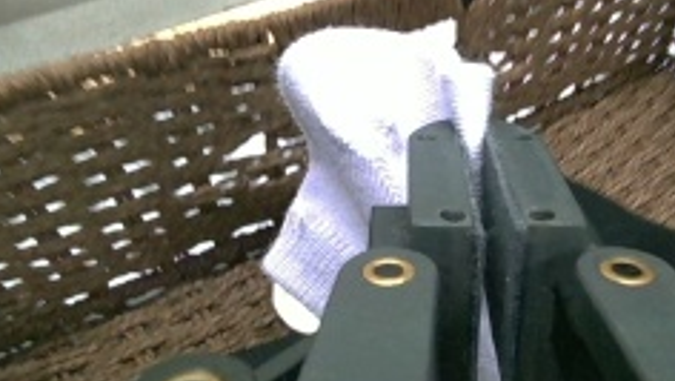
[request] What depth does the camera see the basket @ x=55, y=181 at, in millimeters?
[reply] 219 mm
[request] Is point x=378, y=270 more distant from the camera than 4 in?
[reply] No
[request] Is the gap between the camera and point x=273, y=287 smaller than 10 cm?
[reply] No
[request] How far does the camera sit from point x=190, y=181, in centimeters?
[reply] 24.3 cm
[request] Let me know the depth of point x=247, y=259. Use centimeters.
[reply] 28.1 cm
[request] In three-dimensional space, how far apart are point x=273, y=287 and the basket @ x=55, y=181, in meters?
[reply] 0.094 m
